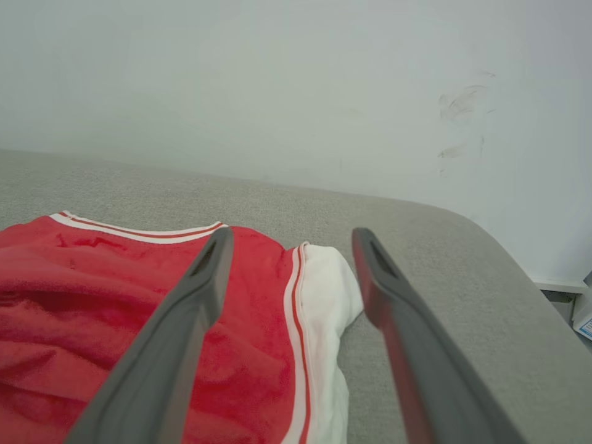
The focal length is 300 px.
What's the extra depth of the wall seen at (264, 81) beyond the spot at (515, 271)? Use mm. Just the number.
157
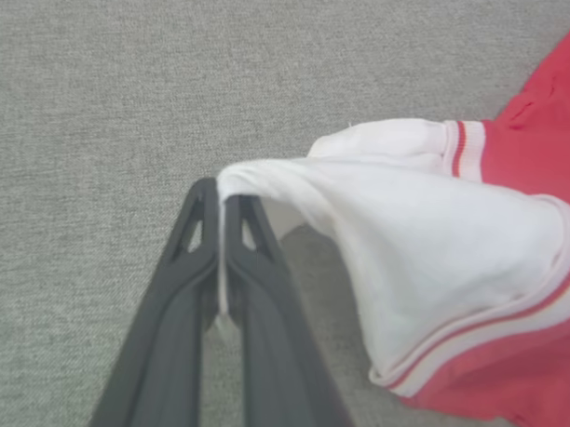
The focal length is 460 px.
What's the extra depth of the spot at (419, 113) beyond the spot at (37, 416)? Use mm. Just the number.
76
